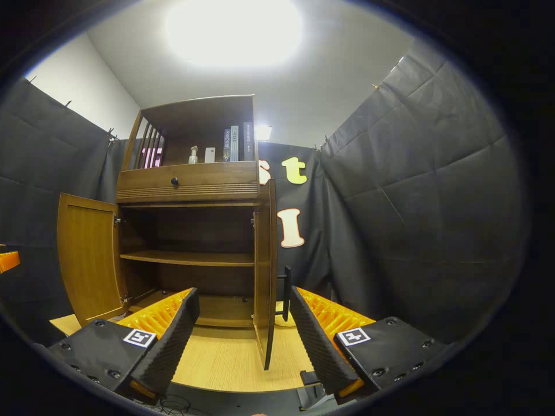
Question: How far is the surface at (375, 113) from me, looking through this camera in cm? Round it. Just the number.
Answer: 83

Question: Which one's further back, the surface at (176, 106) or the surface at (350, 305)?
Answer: surface at (350, 305)

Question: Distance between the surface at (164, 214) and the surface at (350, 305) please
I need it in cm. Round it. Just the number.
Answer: 111

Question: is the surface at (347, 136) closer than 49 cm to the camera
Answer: No

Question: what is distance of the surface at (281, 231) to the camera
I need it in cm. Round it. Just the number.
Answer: 127

